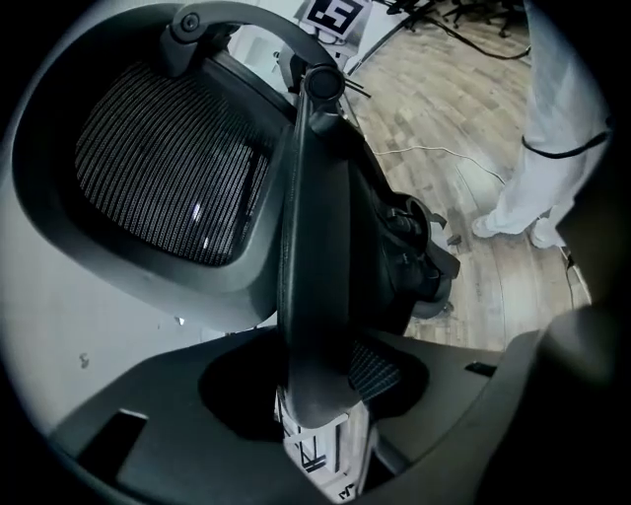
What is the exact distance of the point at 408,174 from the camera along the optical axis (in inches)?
38.54

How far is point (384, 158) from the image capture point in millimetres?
1182

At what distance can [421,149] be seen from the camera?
87.5 centimetres

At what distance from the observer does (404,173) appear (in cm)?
100.9

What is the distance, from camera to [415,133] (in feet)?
2.979

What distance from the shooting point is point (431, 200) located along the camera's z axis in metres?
0.837
